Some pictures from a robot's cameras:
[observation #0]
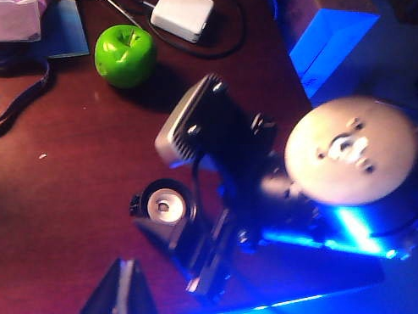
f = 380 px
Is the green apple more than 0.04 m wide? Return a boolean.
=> true
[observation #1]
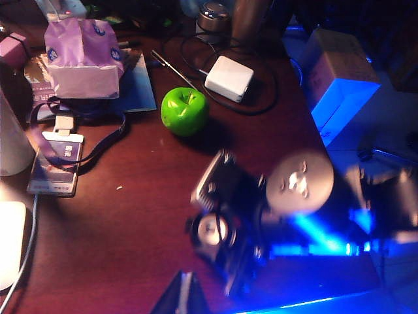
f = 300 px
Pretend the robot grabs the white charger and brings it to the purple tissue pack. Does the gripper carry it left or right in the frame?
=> left
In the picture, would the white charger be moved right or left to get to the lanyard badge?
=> left
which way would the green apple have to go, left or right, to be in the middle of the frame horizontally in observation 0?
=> right
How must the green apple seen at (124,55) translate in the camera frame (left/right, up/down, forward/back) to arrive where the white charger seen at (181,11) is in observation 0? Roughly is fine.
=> right: 0.07 m; up: 0.08 m; forward: 0.11 m
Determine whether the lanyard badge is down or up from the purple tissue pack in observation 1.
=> down
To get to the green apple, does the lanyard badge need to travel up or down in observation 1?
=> up
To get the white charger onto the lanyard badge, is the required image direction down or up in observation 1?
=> down
